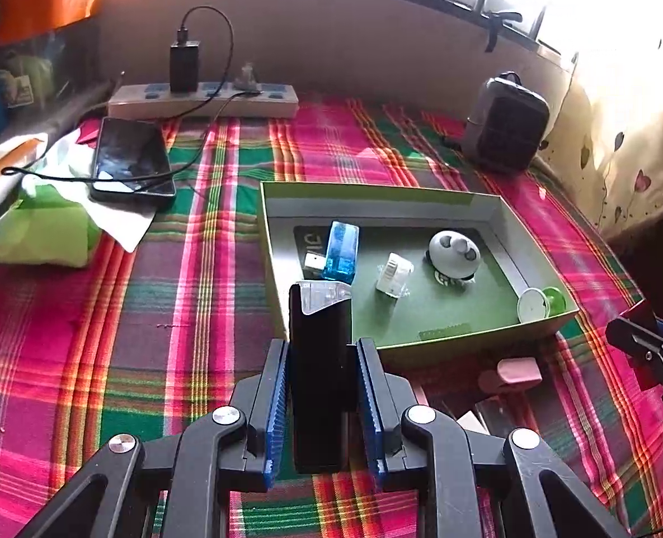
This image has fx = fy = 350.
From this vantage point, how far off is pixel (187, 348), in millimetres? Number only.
186
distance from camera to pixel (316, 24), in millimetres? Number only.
457
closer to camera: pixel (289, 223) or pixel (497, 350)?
pixel (497, 350)
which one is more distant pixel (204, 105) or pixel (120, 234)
pixel (204, 105)
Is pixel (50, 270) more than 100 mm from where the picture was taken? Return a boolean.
true
